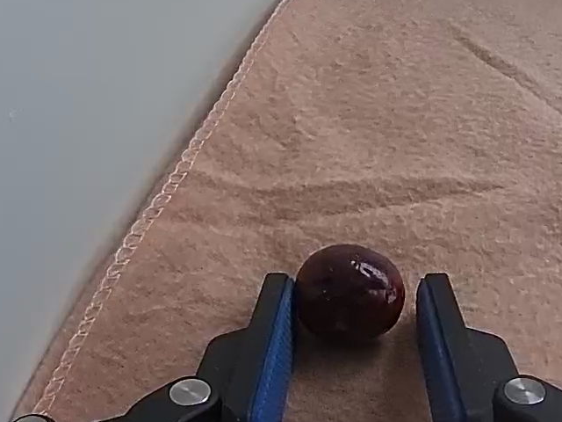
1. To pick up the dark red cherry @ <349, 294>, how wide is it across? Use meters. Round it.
0.02 metres or so.
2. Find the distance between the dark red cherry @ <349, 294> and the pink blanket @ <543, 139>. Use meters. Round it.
Looks like 0.09 metres.
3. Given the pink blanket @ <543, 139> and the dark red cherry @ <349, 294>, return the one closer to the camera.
The dark red cherry sits closer.
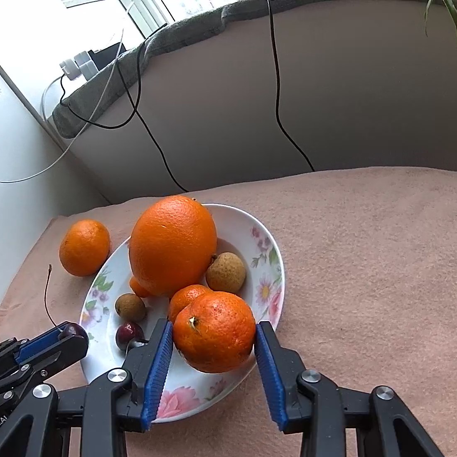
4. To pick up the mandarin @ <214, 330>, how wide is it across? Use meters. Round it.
0.04 metres or so.
